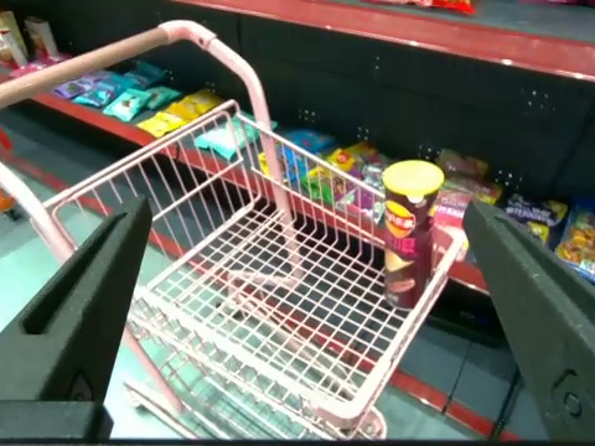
the yellow lid width (real): 2.6 in.
the yellow lid depth estimate: 18.2 in.
